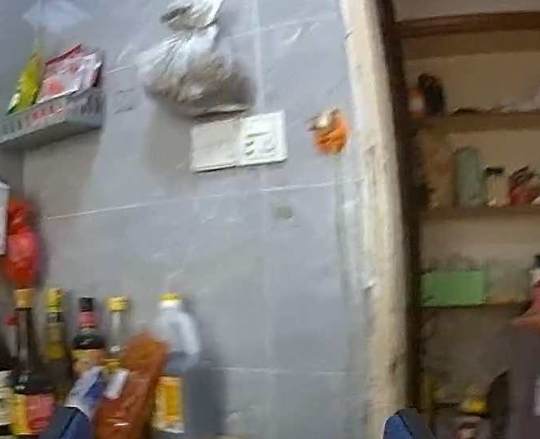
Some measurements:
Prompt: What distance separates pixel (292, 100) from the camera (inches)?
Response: About 31.7 in.

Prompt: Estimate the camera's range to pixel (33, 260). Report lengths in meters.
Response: About 0.911 m.

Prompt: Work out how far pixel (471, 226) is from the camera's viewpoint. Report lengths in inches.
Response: About 74.6 in.

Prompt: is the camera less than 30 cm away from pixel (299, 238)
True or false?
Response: False.

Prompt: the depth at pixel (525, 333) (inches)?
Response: About 45.7 in.

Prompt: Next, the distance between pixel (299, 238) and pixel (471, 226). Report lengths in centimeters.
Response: About 135.8 cm.

